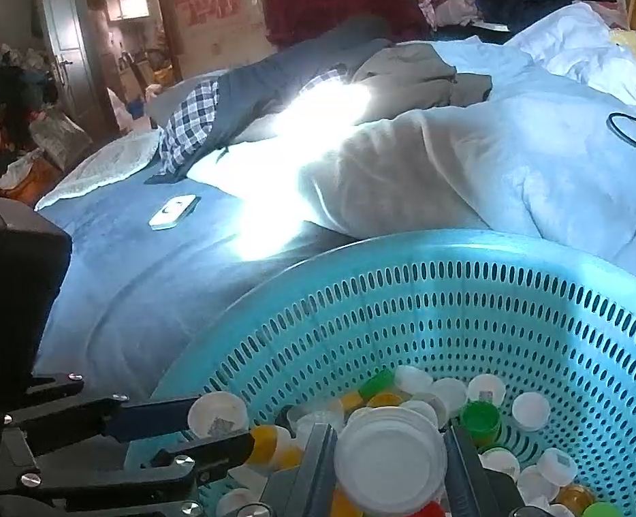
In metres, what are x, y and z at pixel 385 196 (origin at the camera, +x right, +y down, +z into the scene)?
(0.086, -0.082, 0.541)

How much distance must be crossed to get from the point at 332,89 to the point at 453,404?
0.72 meters

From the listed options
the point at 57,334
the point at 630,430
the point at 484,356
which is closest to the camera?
the point at 630,430

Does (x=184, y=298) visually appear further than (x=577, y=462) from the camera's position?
Yes

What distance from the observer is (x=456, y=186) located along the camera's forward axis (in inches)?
18.71

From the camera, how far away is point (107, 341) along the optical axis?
447 mm

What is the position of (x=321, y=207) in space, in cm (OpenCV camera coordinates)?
(0.3, -7.2, 58.8)

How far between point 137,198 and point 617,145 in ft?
2.82

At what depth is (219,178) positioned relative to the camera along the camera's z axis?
0.77m

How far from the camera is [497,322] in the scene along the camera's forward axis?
0.30m

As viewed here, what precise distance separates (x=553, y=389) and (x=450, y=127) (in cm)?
42.0

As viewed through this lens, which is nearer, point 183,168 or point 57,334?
point 57,334

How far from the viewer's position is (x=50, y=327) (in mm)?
505

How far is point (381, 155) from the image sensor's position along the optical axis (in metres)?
0.61

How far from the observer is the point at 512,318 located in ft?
0.95

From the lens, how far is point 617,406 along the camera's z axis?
22.2 cm

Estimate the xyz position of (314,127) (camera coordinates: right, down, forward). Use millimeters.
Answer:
(-13, -246, 763)

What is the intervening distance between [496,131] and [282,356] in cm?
42.3

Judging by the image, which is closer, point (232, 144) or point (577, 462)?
point (577, 462)

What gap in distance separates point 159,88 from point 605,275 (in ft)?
13.75

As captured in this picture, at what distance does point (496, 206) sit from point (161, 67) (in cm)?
431.2

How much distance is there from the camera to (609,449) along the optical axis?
8.66 inches

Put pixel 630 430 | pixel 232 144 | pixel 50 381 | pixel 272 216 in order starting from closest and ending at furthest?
pixel 50 381 → pixel 630 430 → pixel 272 216 → pixel 232 144
